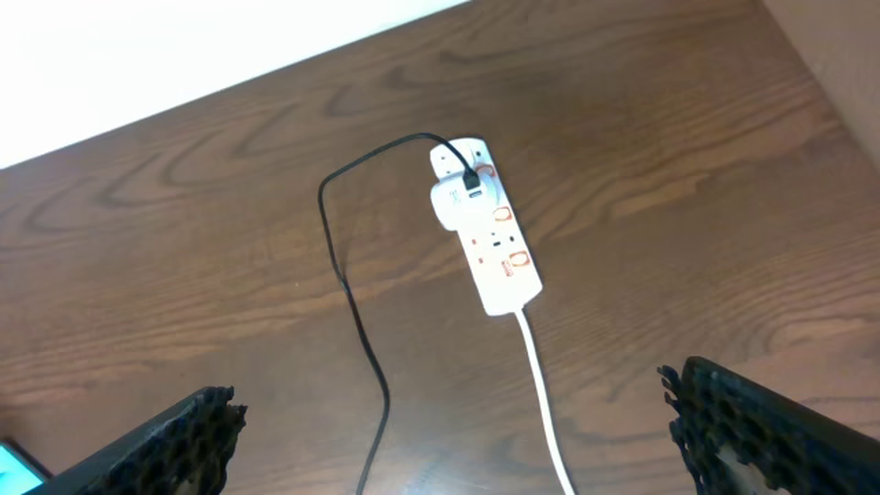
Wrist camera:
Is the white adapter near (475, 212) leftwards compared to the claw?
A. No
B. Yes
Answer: A
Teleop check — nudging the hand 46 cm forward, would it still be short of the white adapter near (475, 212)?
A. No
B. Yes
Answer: A
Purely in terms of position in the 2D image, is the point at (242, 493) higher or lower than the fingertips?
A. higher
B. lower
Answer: B
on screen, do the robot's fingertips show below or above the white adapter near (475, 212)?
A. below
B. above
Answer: A
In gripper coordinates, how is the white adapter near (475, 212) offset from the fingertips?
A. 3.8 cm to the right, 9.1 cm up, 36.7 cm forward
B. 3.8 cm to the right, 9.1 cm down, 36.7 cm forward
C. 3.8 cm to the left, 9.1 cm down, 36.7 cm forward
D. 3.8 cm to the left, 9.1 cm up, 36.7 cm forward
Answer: B
